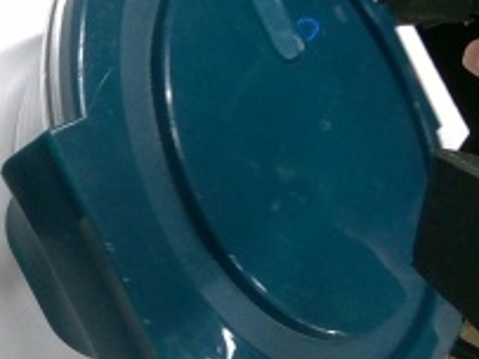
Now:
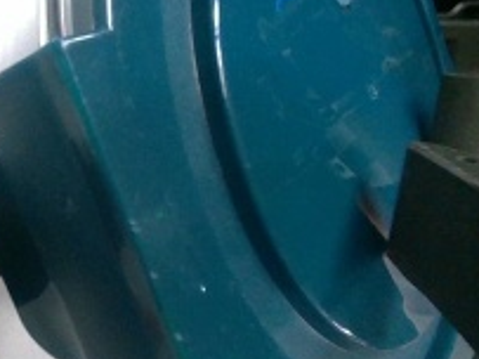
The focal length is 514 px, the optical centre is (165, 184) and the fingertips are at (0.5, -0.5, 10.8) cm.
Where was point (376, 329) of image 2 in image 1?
[338, 320]
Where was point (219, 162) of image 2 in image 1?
[179, 197]
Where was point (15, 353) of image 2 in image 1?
[55, 358]
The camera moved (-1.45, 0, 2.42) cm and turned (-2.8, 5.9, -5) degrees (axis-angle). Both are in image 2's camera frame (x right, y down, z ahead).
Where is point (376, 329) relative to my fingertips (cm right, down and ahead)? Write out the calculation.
Match in image 1: (338, 320)
Lens distortion: small
With the camera's turn undone = (338, 320) rotated by (2.8, -5.9, 5) degrees = (268, 302)
Disparity in x = 268 − 376 = -108 px
Pixels from centre = 268 − 165 = 103 px
Depth = (focal length × move right − pixels from centre × move ahead) ÷ disparity = (514 × (-1.45) − 103 × 2.42) ÷ (-108) = (-745.3 − 249.26) ÷ (-108) = -994.56 ÷ (-108) = 9.2 cm
Right of the camera = (x − centre x) × depth ÷ focal length = (376 − 165) × 9.2 ÷ 514 = 3.8 cm
Down from the camera = (y − centre y) × depth ÷ focal length = (329 − 184) × 9.2 ÷ 514 = 2.6 cm
From the fingertips = (right, down, depth) − fingertips = (3.8, 2.6, 9.2) − (0.5, -0.5, 10.8) = (3.3, 3.1, -1.6) cm
Between the fingers? no
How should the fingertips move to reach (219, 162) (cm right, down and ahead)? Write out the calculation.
Match in image 1: (179, 197)
Lens distortion: small
With the camera's turn undone = (179, 197) rotated by (2.8, -5.9, 5) degrees = (126, 171)
Disparity in x = 126 − 219 = -93 px
Pixels from centre = 126 − 165 = -39 px
Depth = (focal length × move right − pixels from centre × move ahead) ÷ disparity = (514 × (-1.45) − (-39) × 2.42) ÷ (-93) = (-745.3 − (-94.38)) ÷ (-93) = -650.92 ÷ (-93) = 7.0 cm
Right of the camera = (x − centre x) × depth ÷ focal length = (219 − 165) × 7.0 ÷ 514 = 0.7 cm
Down from the camera = (y − centre y) × depth ÷ focal length = (162 − 184) × 7.0 ÷ 514 = -0.3 cm
From the fingertips = (right, down, depth) − fingertips = (0.7, -0.3, 7.0) − (0.5, -0.5, 10.8) = (0.2, 0.2, -3.8) cm
Between the fingers? maybe
